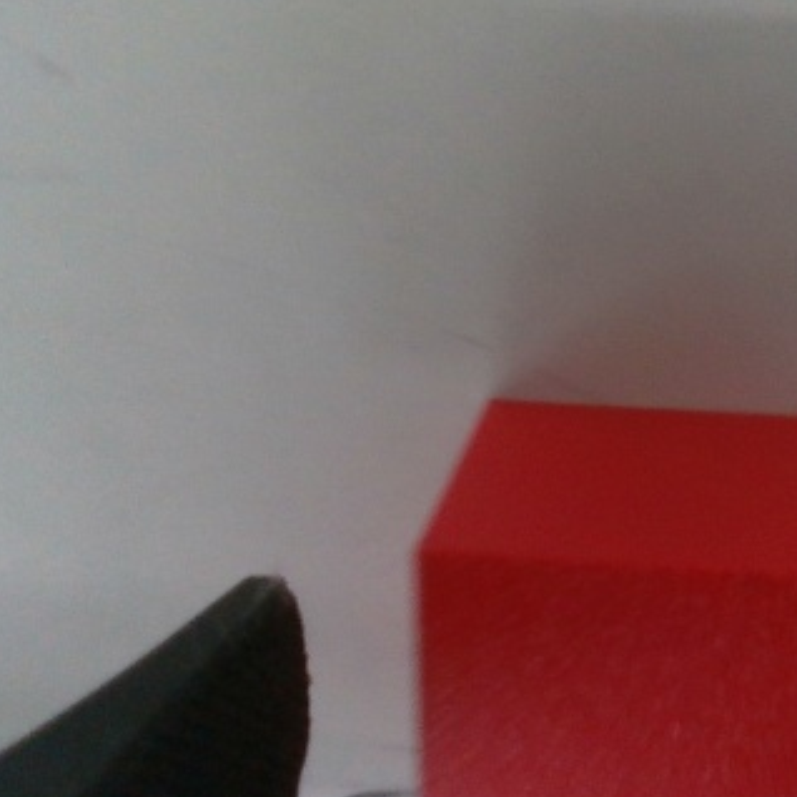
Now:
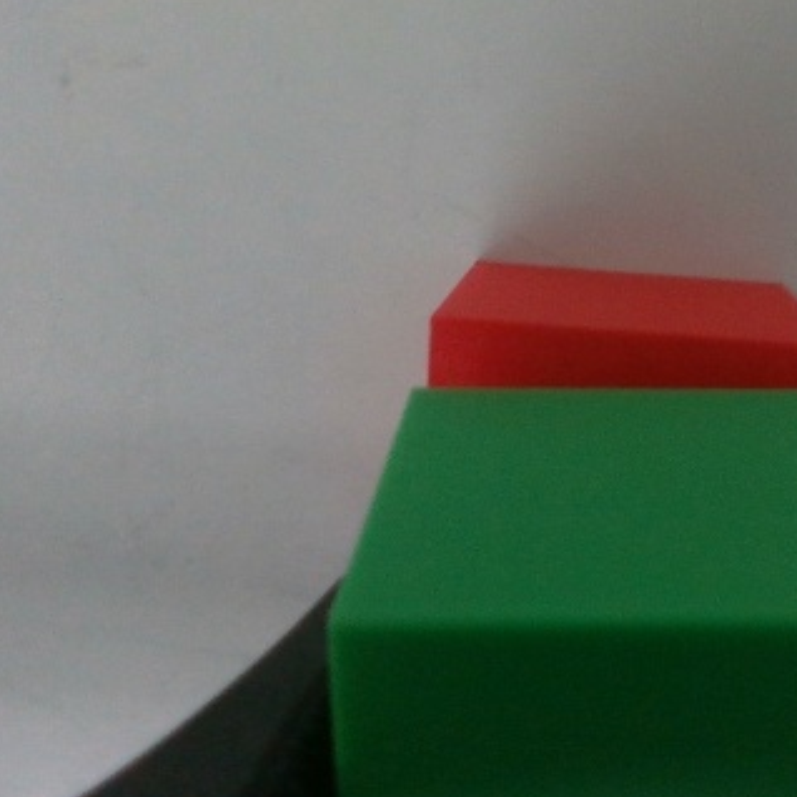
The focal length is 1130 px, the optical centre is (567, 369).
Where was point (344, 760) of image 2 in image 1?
on the gripper
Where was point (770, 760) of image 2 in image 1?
moved
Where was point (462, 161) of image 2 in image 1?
[466, 280]
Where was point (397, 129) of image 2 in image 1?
[386, 244]
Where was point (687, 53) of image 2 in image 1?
[741, 140]
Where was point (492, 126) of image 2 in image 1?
[501, 237]
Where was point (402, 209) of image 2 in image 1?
[397, 339]
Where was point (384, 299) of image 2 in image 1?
[381, 445]
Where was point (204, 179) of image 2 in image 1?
[161, 310]
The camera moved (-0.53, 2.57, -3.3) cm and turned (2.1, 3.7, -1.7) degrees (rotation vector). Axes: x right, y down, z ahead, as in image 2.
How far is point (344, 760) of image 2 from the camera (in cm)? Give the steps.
Match in image 1: it moves with the camera, so can't triangulate
Estimated depth ~ 8.2 cm
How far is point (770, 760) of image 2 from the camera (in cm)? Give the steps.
Match in image 1: it moved, so can't triangulate
Estimated depth ~ 8.0 cm
